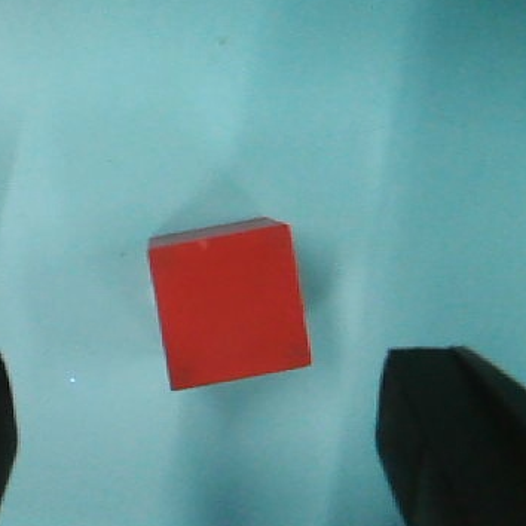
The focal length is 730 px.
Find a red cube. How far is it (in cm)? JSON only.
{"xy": [228, 302], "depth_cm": 18.3}
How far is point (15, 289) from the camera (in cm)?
21.2
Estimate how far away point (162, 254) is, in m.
0.183
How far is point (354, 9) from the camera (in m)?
0.217
